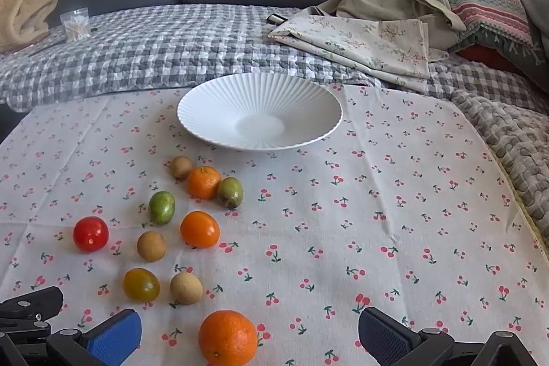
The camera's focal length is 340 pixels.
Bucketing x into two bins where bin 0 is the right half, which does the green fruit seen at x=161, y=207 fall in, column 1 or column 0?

column 1

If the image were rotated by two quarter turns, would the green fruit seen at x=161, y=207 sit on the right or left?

right

